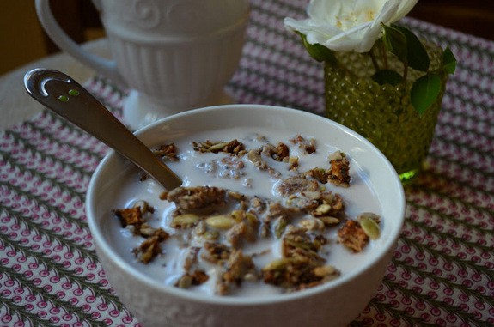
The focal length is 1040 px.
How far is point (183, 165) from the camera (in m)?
0.445
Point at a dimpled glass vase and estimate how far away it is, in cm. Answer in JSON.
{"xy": [383, 107], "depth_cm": 49.1}
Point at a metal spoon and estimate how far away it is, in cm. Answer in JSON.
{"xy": [94, 120], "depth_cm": 43.9}
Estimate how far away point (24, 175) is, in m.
0.517
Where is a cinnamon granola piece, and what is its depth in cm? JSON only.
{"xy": [235, 271], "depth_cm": 38.1}
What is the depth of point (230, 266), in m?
0.383
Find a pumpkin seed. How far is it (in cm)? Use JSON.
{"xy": [220, 221], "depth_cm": 40.3}
